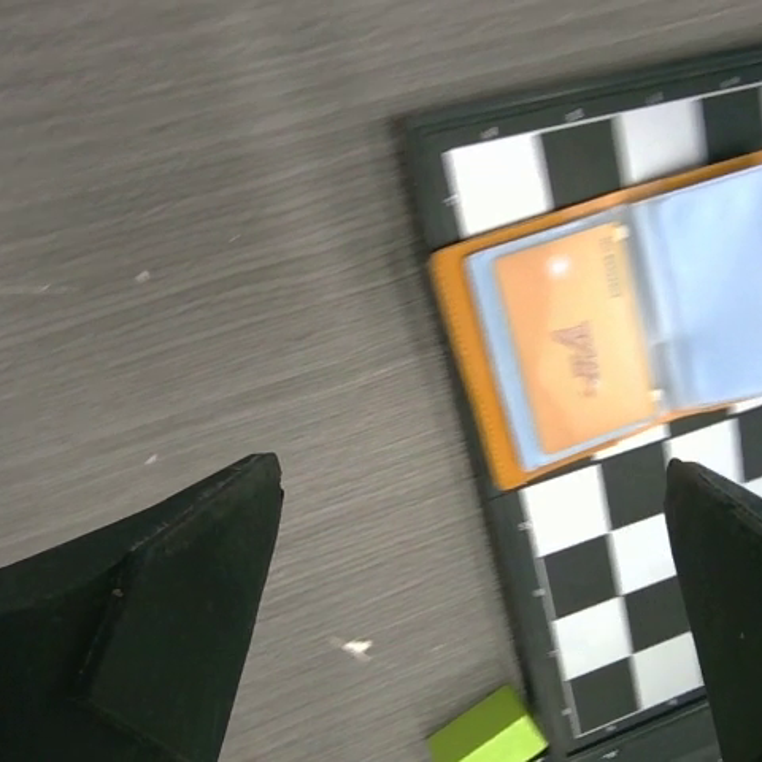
Query: Does the tan-gold card at [564, 281] fit in 3 cm of space side to side?
Result: no
Query: Camera distance of the tan-gold card at [564, 281], in centimeters? Just the number.
Result: 27.4
Query: how long is the thing, the tan-gold card at [564, 281]
Give it in centimeters. Just the number.
Result: 8.4
